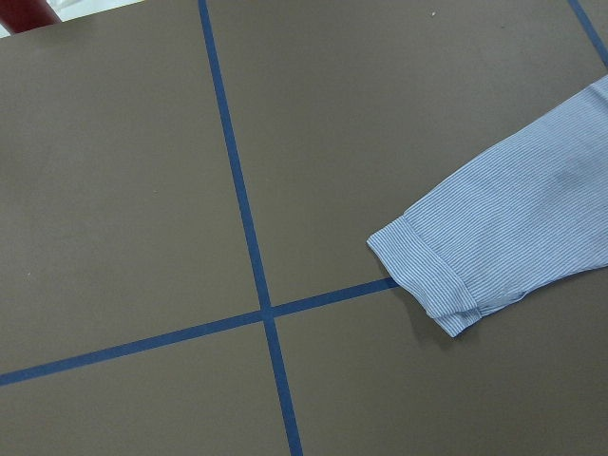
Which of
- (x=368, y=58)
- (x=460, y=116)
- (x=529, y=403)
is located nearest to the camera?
(x=529, y=403)

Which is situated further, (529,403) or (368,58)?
(368,58)

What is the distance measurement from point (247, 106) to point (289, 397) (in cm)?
29.2

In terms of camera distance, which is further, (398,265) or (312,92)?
(312,92)

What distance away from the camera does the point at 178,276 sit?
41.5 cm

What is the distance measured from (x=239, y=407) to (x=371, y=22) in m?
0.420

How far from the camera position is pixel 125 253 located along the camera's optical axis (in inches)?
16.79

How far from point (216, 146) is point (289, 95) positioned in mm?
95

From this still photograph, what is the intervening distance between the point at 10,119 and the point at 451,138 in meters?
0.474

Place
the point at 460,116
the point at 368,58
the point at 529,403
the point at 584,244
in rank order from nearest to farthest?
the point at 529,403, the point at 584,244, the point at 460,116, the point at 368,58

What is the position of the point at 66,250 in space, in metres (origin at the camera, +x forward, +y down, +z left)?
(0.432, 0.019, 0.232)

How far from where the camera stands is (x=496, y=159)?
0.427 m

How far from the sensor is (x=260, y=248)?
0.418m

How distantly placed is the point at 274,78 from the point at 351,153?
123 millimetres

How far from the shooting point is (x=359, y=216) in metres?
0.422

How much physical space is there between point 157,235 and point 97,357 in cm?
12.3

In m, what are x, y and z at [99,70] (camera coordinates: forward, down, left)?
(0.498, -0.180, 0.231)

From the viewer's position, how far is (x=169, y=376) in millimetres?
388

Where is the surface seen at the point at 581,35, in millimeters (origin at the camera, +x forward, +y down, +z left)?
(467, -208, -295)

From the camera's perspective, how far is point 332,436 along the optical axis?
364 mm

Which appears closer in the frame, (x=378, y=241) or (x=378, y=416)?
(x=378, y=416)

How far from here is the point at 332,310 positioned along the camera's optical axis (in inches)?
15.59

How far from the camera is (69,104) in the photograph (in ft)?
1.595
